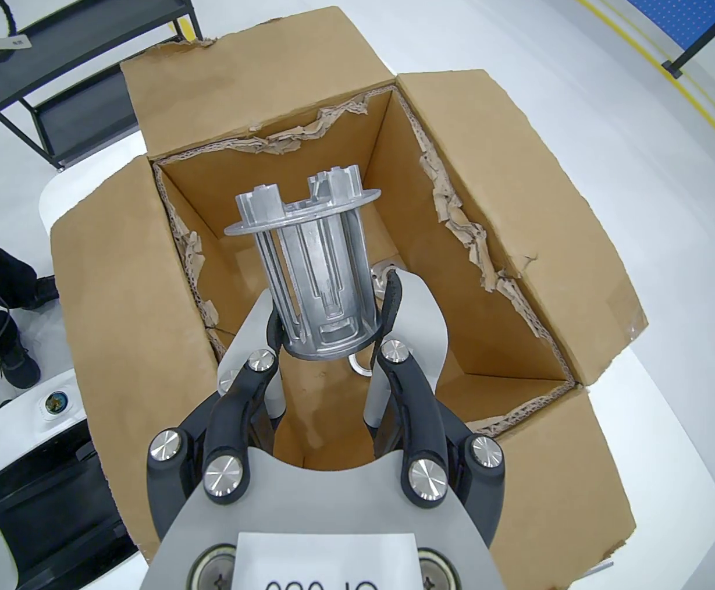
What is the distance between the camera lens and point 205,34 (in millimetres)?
1279

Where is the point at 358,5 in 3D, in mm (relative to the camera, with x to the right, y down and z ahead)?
(4, -1582, 1401)

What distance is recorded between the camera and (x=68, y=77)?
1083mm

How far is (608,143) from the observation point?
1.379 metres

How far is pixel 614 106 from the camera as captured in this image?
1.453 metres

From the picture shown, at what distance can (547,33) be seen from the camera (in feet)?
4.992

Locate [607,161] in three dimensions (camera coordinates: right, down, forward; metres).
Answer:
(1.228, -0.654, 1.349)

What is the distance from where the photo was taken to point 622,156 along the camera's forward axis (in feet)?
4.502

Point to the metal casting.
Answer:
(306, 250)

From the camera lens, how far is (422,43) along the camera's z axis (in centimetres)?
137.7

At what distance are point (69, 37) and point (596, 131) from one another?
2.329 m

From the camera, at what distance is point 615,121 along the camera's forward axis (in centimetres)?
142.4

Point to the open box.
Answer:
[493,180]
